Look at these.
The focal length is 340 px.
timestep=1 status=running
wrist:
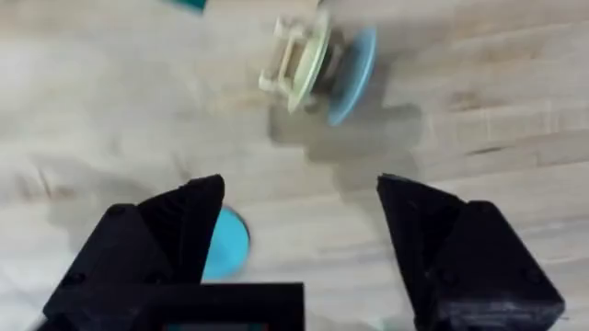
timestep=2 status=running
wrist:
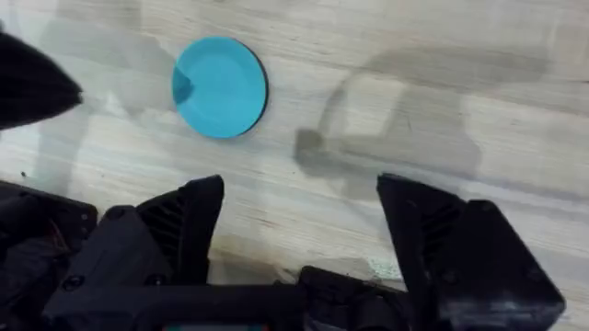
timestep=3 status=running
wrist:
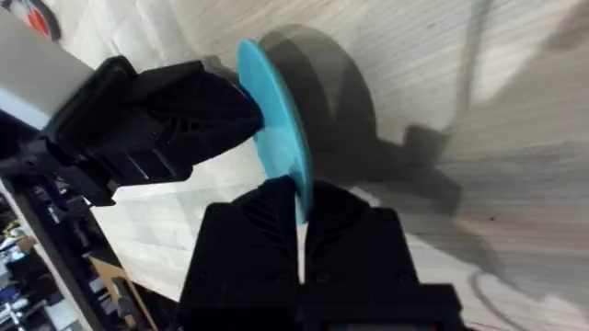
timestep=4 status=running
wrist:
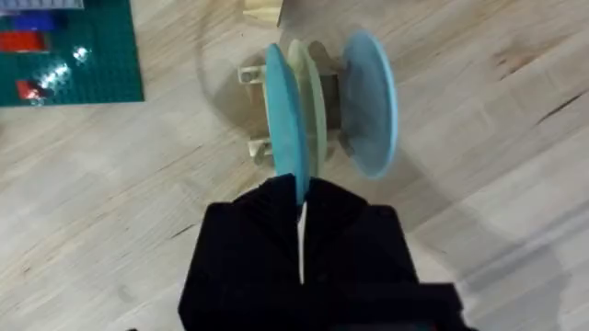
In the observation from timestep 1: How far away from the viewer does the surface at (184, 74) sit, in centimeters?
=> Its depth is about 43.9 centimeters.
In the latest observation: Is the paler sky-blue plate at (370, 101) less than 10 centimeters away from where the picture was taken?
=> No.
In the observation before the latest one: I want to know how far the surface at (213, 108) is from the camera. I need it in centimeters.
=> Around 22.3 centimeters.
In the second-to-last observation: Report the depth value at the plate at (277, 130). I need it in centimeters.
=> About 21.0 centimeters from the camera.
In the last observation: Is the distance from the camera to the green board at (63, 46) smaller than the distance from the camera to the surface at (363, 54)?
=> No.
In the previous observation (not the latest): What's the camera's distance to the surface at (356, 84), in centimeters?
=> It's roughly 18.7 centimeters from the lens.
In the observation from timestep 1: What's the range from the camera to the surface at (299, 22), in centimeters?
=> Around 42.4 centimeters.
